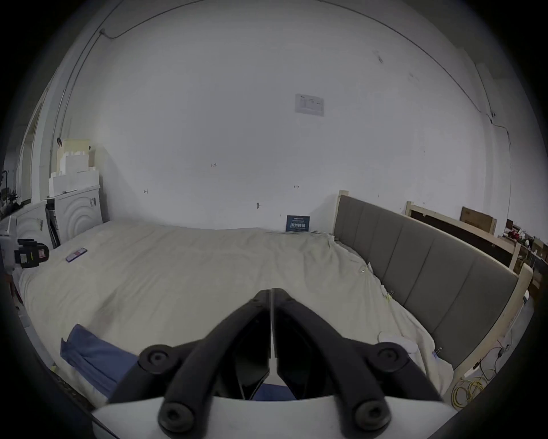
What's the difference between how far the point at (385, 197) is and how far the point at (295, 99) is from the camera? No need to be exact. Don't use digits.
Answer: twenty-five centimetres
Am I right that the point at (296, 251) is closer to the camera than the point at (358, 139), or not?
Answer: yes
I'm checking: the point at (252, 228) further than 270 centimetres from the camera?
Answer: no
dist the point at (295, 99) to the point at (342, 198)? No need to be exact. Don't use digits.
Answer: eighty-one centimetres
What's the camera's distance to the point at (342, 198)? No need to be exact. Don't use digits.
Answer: one hundred seven centimetres
